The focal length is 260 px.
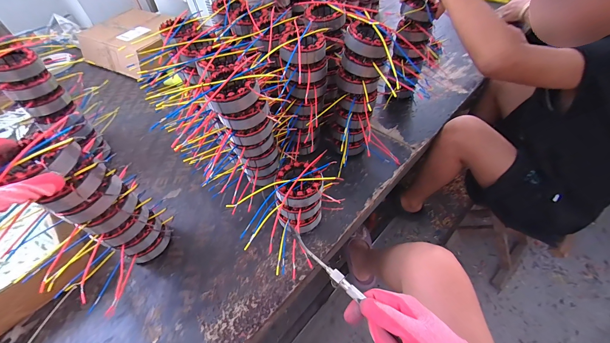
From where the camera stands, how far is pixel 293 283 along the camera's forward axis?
0.462 meters

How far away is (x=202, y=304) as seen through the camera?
45.0 centimetres

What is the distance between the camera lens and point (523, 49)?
48.2cm

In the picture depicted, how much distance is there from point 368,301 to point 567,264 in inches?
43.00

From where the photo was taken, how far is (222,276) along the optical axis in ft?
1.572

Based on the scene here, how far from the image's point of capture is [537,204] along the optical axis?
26.16 inches

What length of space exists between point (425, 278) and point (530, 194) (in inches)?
17.48

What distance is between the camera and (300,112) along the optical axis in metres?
0.567

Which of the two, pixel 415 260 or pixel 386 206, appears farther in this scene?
pixel 386 206

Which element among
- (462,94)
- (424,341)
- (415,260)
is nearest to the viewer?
(424,341)

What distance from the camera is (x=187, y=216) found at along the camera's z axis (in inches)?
22.17

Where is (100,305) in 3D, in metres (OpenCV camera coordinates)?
(-0.351, 0.229, 0.452)

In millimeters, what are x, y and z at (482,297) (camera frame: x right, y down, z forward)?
(606, 430, 900)

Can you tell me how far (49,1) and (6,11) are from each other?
0.189m

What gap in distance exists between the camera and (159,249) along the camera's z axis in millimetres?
507

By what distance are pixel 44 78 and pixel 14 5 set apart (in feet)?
4.491

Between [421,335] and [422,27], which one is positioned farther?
[422,27]

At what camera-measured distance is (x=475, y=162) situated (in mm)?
673

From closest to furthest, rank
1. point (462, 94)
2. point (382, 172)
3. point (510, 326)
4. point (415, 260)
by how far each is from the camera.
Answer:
point (415, 260) < point (382, 172) < point (462, 94) < point (510, 326)

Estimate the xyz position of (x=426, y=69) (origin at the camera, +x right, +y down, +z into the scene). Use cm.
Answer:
(34.6, -29.0, 75.2)

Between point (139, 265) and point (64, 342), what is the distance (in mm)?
142

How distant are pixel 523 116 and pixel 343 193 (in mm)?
546

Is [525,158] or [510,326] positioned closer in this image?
[525,158]
